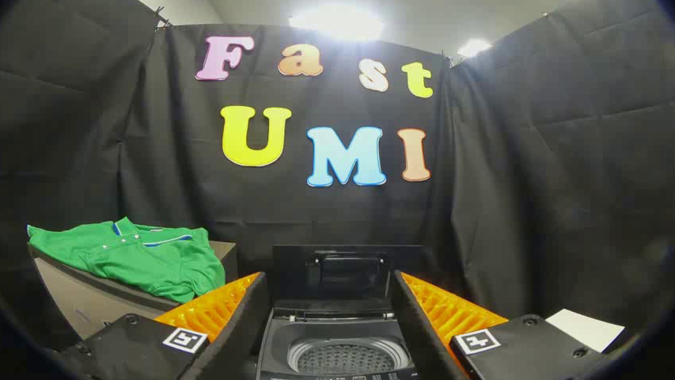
Find the distance between the surface at (221, 115) and the camera.
I'd say 107.2 cm.

What's the camera's distance to the surface at (312, 102)?
Depth: 117.8 cm.

Say how far the surface at (416, 139) is from the surface at (472, 7).
approx 240.7 cm

